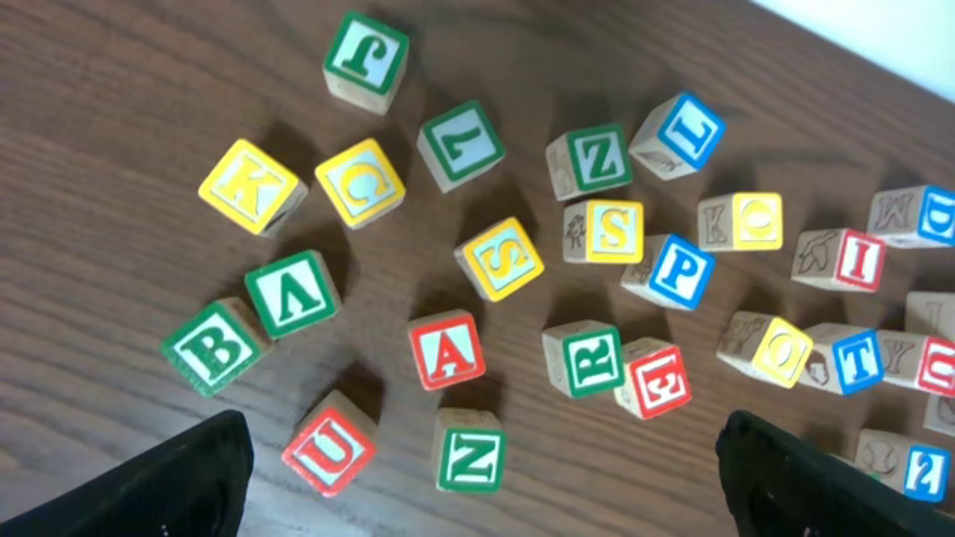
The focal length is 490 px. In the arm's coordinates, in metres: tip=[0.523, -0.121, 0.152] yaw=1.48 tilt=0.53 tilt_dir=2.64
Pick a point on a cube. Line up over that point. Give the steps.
Cube: pixel (448, 351)
Where the gripper would land: (414, 350)
Offset right in the image ~ 0.015 m
Offset up in the image ~ -0.001 m
Image right, in the arm's axes = (cos(yaw), sin(yaw)) = (cos(1.48), sin(1.48)) = (0.091, 0.996)
Image up, in the arm's axes = (-sin(yaw), cos(yaw)) = (-0.996, 0.091)
Move = offset right * image right + offset up * image up = 0.015 * (0.091, 0.996) + (-0.001) * (-0.996, 0.091) = (0.002, 0.015) m
Target = tip + move = (0.523, -0.121) + (0.002, 0.015) = (0.525, -0.106) m
Distance to move = sqrt(0.002**2 + 0.015**2) = 0.015 m
Already lined up (within 0.02 m)? 0.015 < 0.02, so yes
